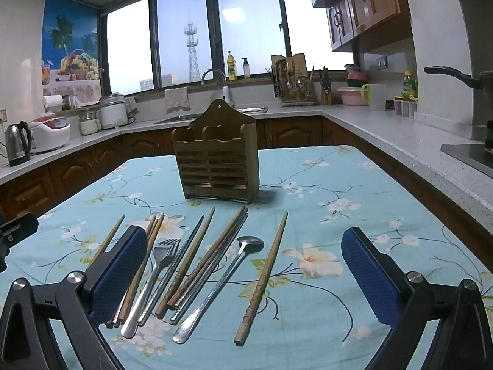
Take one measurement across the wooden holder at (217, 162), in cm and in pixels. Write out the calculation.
Actual size: about 19.0 cm
Edge pixels: (212, 102), (218, 199)
Apparent size = sqrt((218 - 212)^2 + (199 - 102)^2) = 97 px
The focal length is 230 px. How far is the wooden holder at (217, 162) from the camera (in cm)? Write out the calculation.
Distance from the camera = focal length * actual size / apparent size = 230 * 19.0 / 97 = 45.1 cm
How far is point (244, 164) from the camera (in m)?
0.394
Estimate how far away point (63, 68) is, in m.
1.563
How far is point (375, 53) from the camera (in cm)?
147.6
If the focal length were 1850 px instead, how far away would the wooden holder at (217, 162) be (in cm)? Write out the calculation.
Distance from the camera = focal length * actual size / apparent size = 1850 * 19.0 / 97 = 362.4 cm
